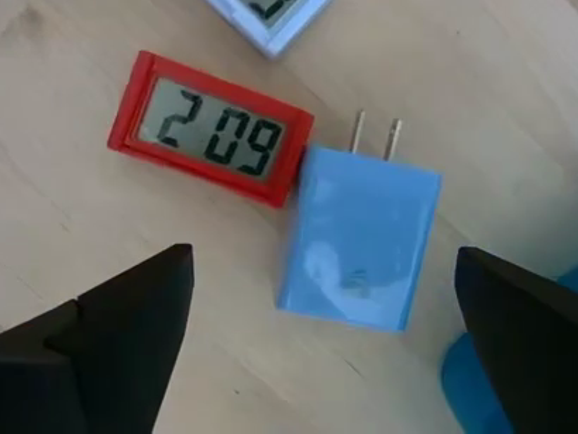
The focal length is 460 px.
Input: Does the light-blue block at (x=368, y=199) stretch wider than 2 cm?
Output: Yes
Input: Along the viewing direction, how far away is the light-blue block at (x=368, y=199), in cm?
Output: 14.4
